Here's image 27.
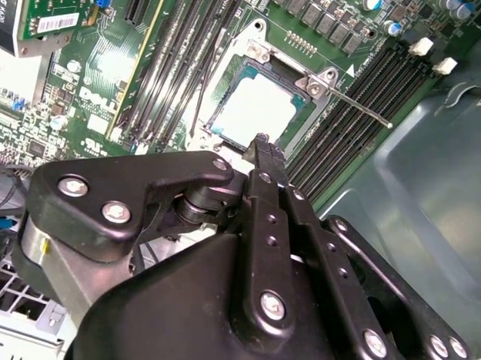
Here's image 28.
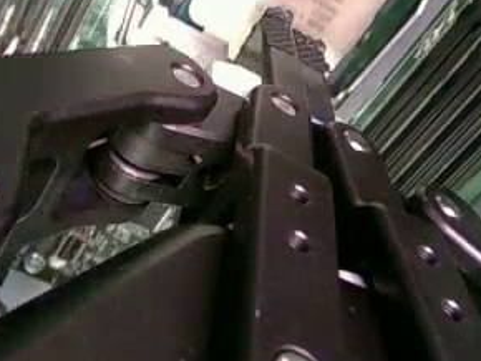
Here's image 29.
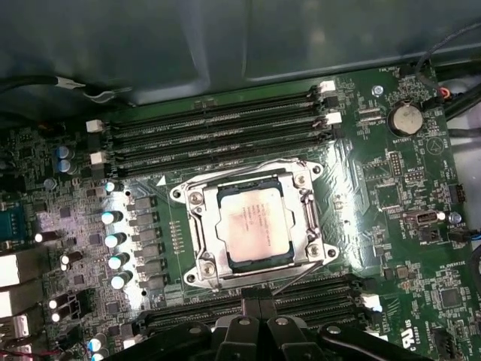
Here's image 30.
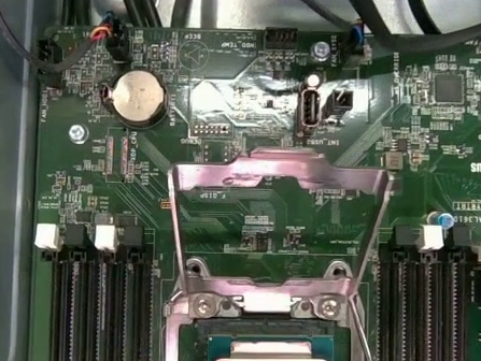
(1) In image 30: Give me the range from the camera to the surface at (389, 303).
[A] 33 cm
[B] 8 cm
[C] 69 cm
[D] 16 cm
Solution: [D] 16 cm
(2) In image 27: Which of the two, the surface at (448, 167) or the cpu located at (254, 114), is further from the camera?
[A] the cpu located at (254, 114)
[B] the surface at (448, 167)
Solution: [A] the cpu located at (254, 114)
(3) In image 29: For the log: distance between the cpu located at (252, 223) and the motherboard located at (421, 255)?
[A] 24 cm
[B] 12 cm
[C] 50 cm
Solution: [B] 12 cm
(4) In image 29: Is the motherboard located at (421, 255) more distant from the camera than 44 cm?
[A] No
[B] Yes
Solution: [A] No
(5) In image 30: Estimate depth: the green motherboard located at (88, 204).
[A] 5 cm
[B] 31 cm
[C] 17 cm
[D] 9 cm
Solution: [C] 17 cm
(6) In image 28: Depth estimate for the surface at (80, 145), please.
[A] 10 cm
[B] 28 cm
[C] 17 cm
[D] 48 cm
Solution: [A] 10 cm
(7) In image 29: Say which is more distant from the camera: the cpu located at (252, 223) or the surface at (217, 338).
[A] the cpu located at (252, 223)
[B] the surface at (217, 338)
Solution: [A] the cpu located at (252, 223)
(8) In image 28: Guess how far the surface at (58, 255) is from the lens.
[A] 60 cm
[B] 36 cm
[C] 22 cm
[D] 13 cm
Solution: [C] 22 cm
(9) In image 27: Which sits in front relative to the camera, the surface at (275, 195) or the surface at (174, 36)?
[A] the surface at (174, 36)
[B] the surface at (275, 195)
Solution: [B] the surface at (275, 195)
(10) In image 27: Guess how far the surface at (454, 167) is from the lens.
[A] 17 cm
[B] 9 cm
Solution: [A] 17 cm
